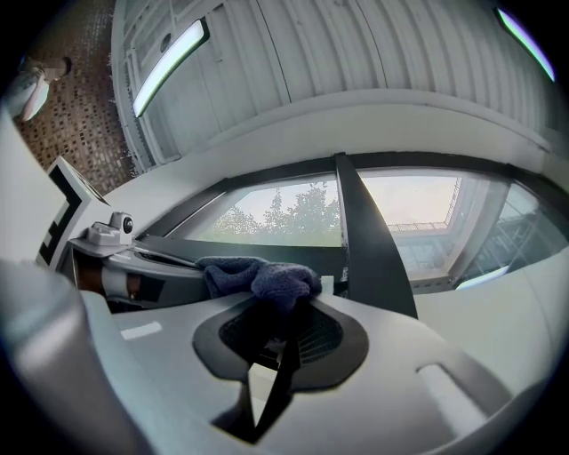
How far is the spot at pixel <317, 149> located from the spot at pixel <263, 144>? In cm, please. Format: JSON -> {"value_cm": 37.3}
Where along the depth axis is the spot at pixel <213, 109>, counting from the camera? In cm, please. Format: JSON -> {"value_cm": 100.0}
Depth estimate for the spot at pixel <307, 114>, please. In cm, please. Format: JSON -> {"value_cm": 66.7}
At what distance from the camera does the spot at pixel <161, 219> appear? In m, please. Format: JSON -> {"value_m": 0.621}
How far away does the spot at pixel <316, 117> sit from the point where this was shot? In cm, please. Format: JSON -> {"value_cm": 66.6}
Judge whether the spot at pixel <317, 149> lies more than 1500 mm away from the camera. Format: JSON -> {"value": false}
